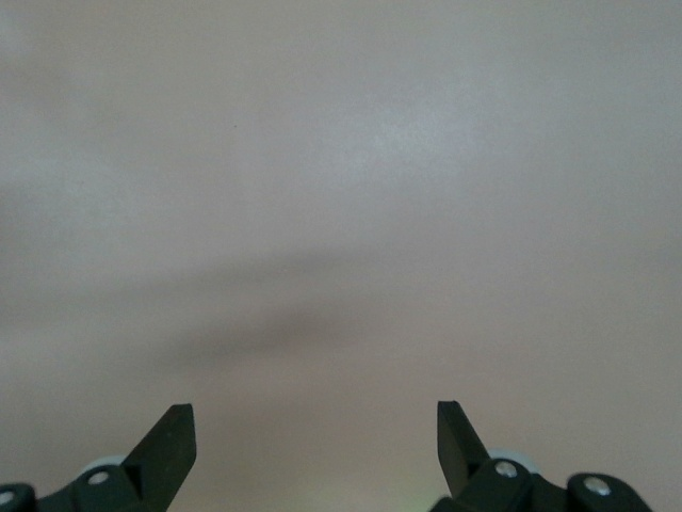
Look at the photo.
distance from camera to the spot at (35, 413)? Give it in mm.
Roughly 641 millimetres.
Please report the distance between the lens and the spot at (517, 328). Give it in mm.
It's 622 millimetres away.
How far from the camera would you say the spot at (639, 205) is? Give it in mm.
Approximately 588 millimetres.
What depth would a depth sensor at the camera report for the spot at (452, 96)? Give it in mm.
Somewhere near 567 millimetres.
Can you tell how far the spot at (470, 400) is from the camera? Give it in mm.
It's about 641 millimetres away.
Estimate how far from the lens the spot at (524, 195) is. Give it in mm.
It's roughly 588 millimetres from the lens.
